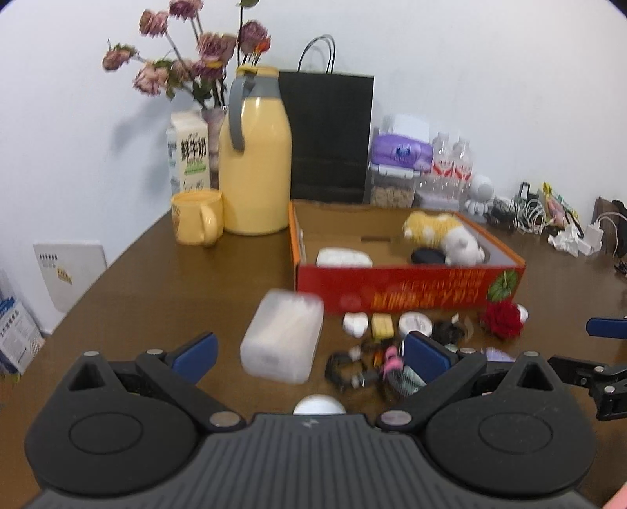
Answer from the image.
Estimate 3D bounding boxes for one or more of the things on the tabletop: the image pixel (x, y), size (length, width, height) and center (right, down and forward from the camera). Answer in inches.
white plastic box: [279, 343], [3.2, 2.4, 1.7], [-1.0, 3.2, 10.7] in

